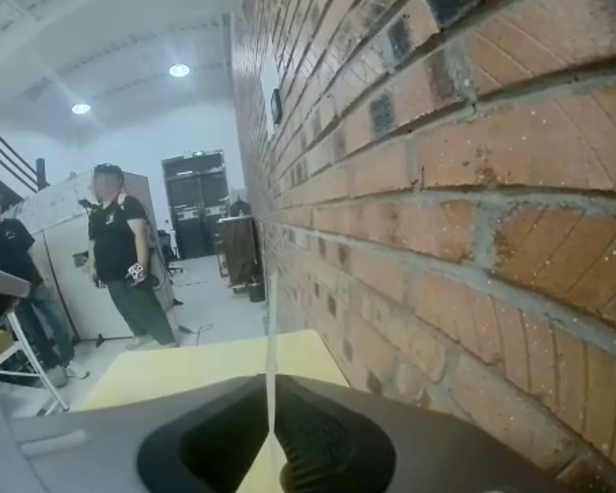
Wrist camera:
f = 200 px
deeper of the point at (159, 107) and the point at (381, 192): the point at (159, 107)
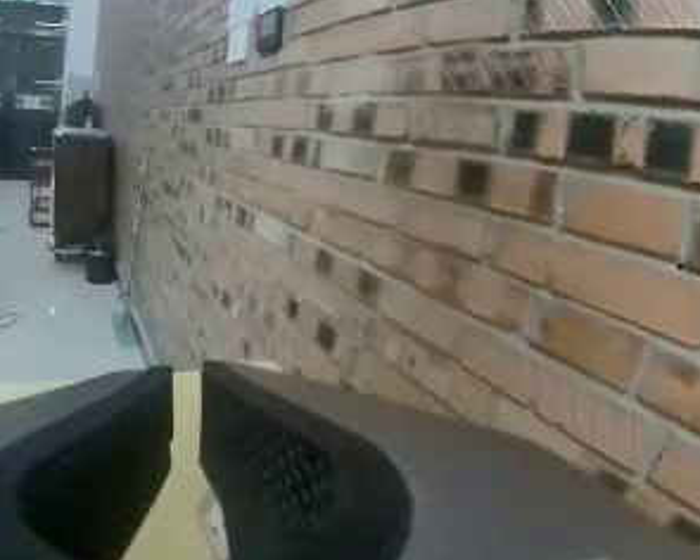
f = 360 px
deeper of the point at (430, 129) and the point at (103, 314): the point at (103, 314)
